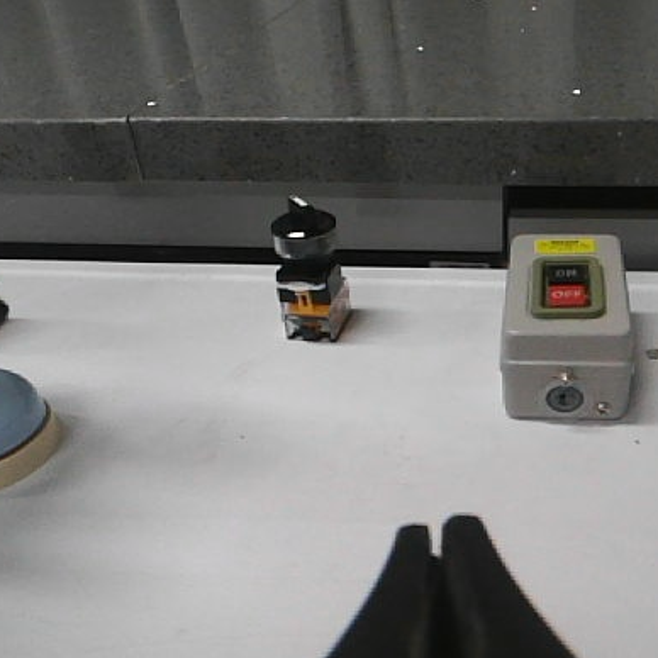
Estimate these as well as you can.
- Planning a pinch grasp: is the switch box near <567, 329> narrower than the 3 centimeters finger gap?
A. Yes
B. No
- B.
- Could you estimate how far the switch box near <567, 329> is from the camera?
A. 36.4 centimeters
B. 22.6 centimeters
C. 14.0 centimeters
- A.
